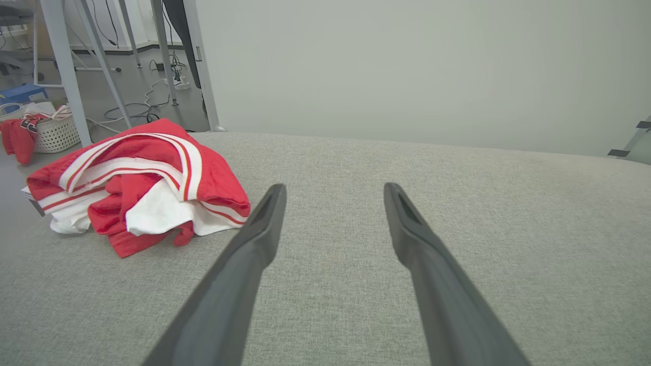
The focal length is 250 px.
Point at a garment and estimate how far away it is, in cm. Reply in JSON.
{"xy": [145, 182], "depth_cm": 23.3}
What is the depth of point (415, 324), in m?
0.193
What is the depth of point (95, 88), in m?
1.648
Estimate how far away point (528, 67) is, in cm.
55.8
